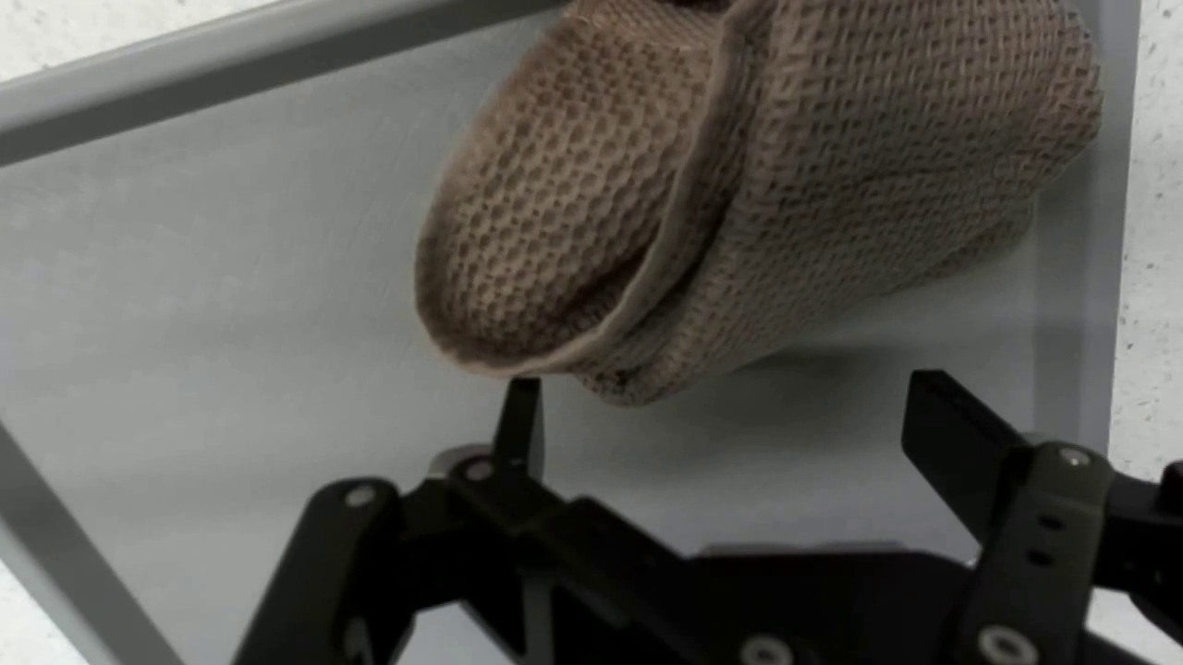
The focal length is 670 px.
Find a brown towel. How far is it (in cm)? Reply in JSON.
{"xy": [741, 163], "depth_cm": 14.2}
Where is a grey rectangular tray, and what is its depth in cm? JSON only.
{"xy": [224, 375], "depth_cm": 24.0}
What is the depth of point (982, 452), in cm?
12.6
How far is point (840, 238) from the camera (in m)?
0.162
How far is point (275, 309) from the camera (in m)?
0.231
